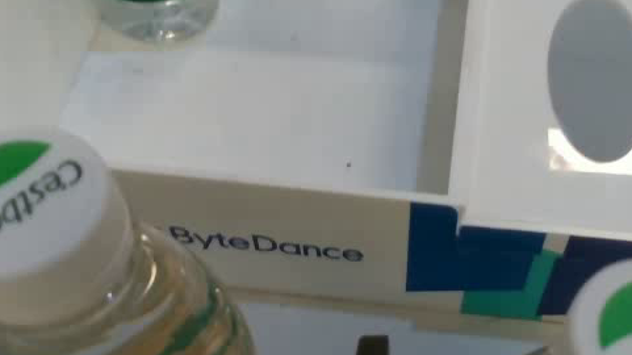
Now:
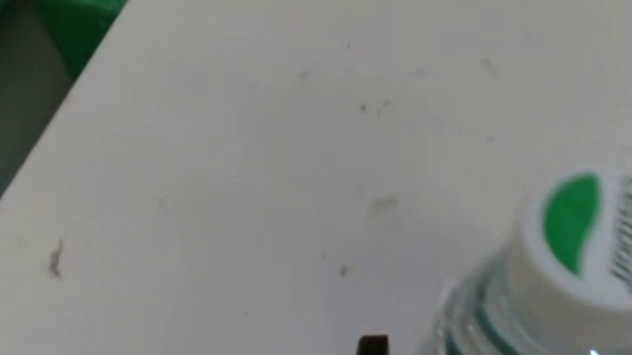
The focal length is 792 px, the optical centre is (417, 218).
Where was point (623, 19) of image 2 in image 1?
out of view
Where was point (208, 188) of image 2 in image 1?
out of view
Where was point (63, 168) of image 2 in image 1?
out of view
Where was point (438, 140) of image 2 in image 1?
out of view
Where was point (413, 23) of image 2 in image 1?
out of view
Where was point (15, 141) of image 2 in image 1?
out of view
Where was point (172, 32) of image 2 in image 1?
out of view
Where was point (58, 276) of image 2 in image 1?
out of view
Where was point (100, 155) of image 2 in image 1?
out of view
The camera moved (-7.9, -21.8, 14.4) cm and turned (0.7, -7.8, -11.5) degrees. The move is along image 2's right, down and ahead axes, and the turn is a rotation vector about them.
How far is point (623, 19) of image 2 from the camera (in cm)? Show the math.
Match in image 1: out of view, so can't triangulate
Depth by eye: about 45.0 cm
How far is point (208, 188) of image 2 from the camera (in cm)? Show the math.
Match in image 1: out of view, so can't triangulate
Depth by eye: about 37.4 cm
